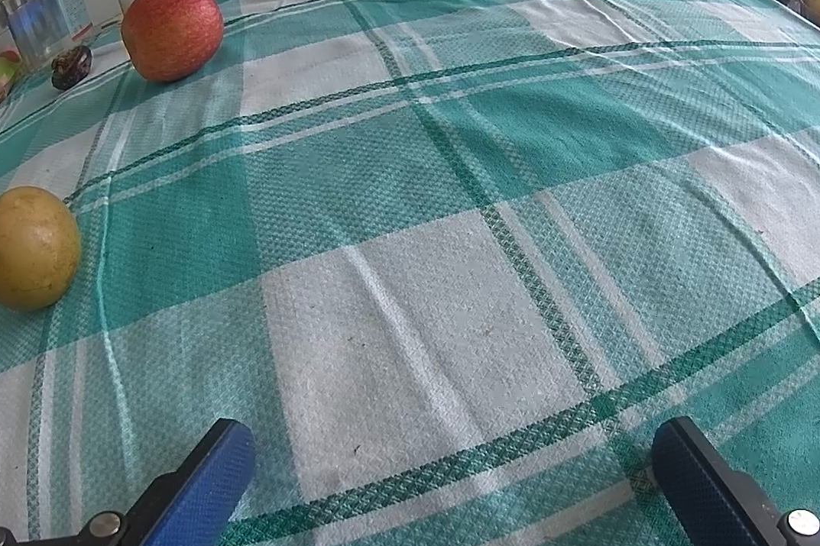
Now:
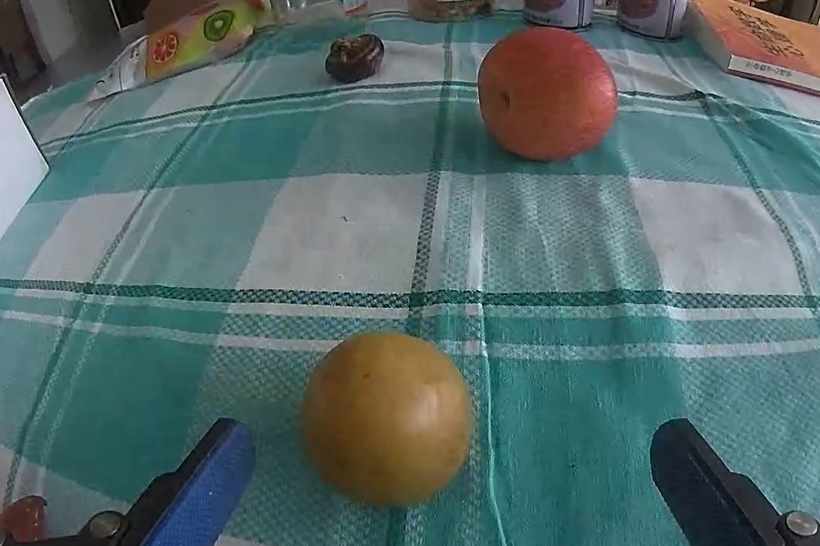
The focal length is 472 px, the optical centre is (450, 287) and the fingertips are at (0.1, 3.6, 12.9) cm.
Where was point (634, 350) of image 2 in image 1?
[207, 161]
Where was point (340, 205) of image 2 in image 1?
[45, 164]
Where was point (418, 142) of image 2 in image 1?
[101, 105]
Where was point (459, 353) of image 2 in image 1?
[90, 209]
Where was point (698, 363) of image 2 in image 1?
[263, 152]
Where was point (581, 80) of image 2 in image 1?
[175, 6]
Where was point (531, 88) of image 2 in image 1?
[144, 29]
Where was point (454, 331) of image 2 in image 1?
[89, 199]
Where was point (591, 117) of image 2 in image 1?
[189, 29]
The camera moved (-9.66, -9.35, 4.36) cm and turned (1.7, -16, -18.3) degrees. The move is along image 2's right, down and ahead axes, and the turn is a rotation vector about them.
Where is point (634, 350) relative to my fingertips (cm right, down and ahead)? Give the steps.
In image 1: (207, 161)
Lens distortion: too large to triangulate
Depth by eye ≈ 15.9 cm
Right of the camera ≈ 6.6 cm
Down from the camera ≈ 2.3 cm
From the fingertips = (right, down, depth) − fingertips = (6.6, 2.3, 15.9) − (0.1, 3.6, 12.9) = (6.5, -1.3, 3.0) cm
Between the fingers? no
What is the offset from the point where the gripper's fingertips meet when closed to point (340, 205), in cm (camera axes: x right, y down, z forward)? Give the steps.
In image 1: (45, 164)
Lens distortion: too large to triangulate
Depth by eye ≈ 21.8 cm
Right of the camera ≈ -5.2 cm
Down from the camera ≈ -3.9 cm
From the fingertips = (right, down, depth) − fingertips = (-5.2, -3.9, 21.8) − (0.1, 3.6, 12.9) = (-5.3, -7.5, 8.9) cm
Between the fingers? no
